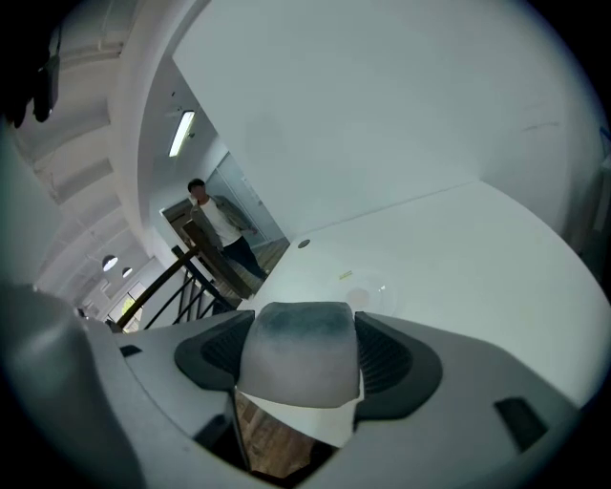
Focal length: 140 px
[request] Does the plate at (381, 292) appear closer to the camera than point (316, 201) in this picture?
[reply] yes
[request] How far off is point (326, 265) from whoever took this picture? I need it in cm.
[reply] Somewhere near 42.7 cm.
[request] please estimate depth for point (273, 228)
I need it in cm.
[reply] Depth: 395.9 cm.
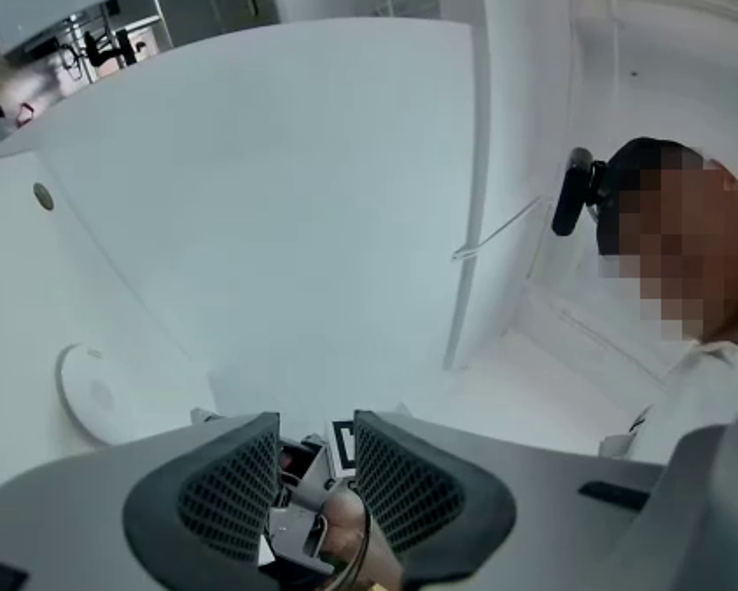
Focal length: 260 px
[request] Does point (410, 322) appear closer to the camera than the plate at (95, 392) in this picture?
[reply] no
[request] How far off is point (135, 236) from whoever took this picture? I need it in cm.
[reply] Somewhere near 47.9 cm.
[request] please estimate depth for point (457, 235)
I need it in cm.
[reply] Depth: 135.9 cm.
